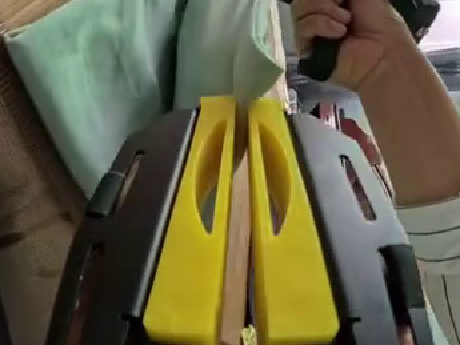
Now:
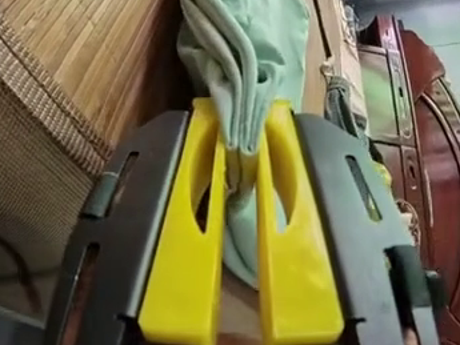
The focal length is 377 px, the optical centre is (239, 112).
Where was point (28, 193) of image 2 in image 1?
out of view
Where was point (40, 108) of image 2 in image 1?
out of view
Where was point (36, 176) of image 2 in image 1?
out of view
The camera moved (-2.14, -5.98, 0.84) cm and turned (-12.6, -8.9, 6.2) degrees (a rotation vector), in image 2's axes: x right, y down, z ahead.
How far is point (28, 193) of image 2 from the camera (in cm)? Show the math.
Same point in image 1: out of view, so can't triangulate
Estimated depth ≈ 15.8 cm
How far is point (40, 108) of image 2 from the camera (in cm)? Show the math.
Same point in image 1: out of view, so can't triangulate
Estimated depth ≈ 13.1 cm
